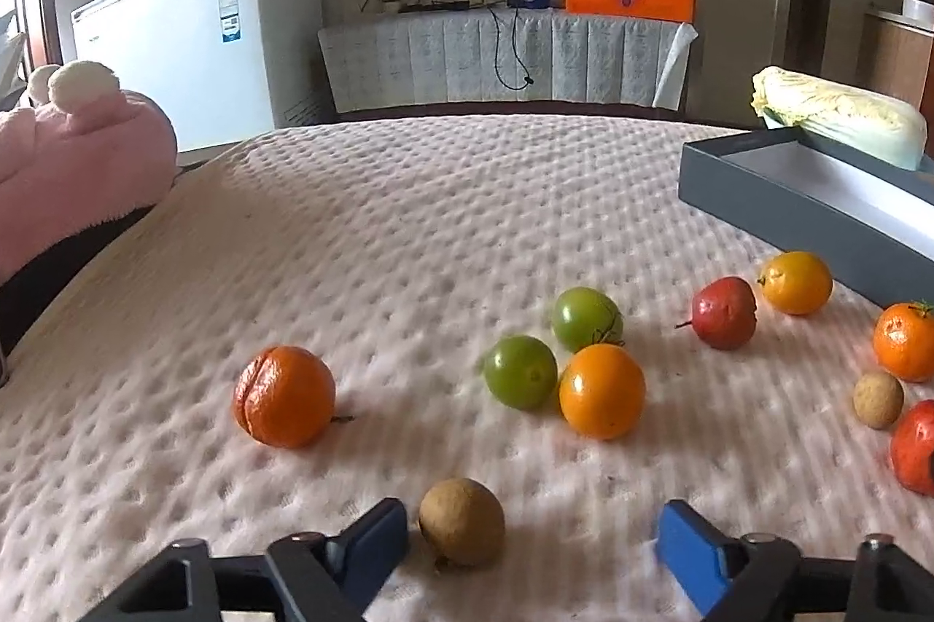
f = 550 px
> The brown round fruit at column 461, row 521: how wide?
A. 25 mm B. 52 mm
A
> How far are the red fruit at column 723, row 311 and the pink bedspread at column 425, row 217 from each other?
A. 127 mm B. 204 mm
B
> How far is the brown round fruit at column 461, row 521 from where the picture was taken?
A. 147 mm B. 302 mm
A
